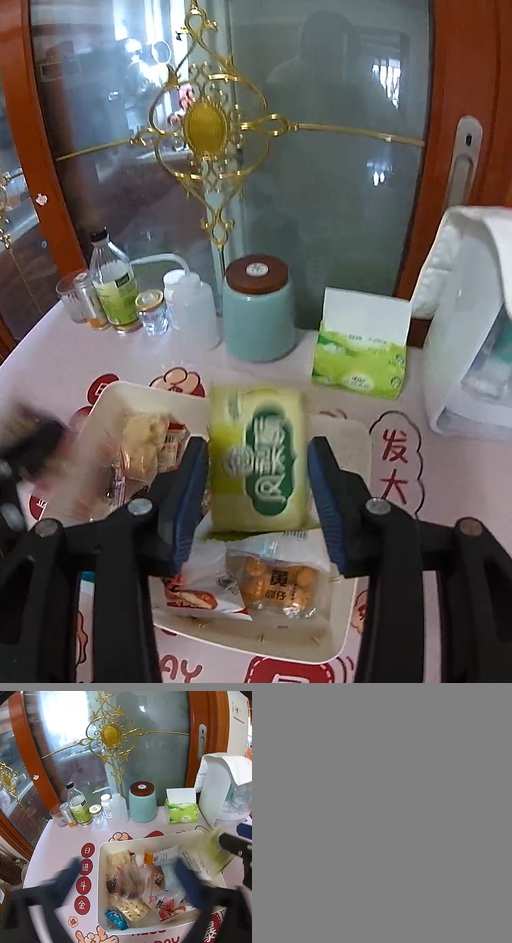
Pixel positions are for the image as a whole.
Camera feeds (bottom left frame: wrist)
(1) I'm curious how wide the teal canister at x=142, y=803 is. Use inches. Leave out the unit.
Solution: 3.9
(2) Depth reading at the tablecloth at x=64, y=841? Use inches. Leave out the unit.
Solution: 18.6
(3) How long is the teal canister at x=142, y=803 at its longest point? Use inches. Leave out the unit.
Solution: 6.3
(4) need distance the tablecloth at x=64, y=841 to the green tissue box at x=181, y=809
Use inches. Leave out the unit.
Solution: 19.4
